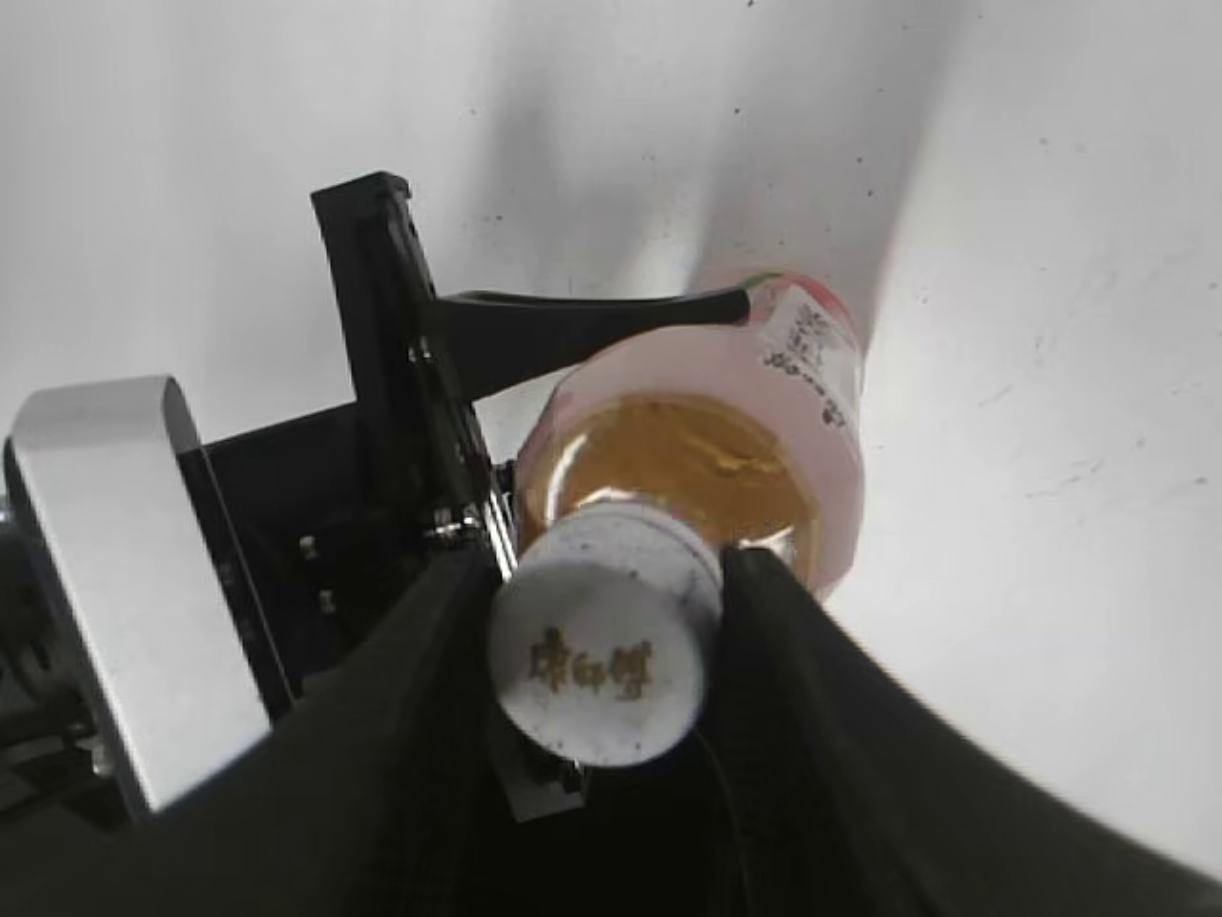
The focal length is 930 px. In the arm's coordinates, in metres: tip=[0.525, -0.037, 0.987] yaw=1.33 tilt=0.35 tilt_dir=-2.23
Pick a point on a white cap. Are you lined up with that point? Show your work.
White cap: at (602, 660)
Where the gripper would land: (606, 620)
Error right in the picture ≈ 0.004 m
Error up in the picture ≈ 0.002 m
Picture right, in the arm's axes = (cos(yaw), sin(yaw)) = (cos(1.33), sin(1.33)) = (0.238, 0.971)
Picture up, in the arm's axes = (-sin(yaw), cos(yaw)) = (-0.971, 0.238)
Move = error right · picture right + error up · picture up = 0.004 · (0.238, 0.971) + 0.002 · (-0.971, 0.238) = (-0.001, 0.004) m
New position = tip + move = (0.525, -0.037) + (-0.001, 0.004) = (0.524, -0.033) m
Distance to move = √((-0.001)² + 0.004²) = 0.004 m
Lined up (within 0.02 m)? 0.004 < 0.02, so yes
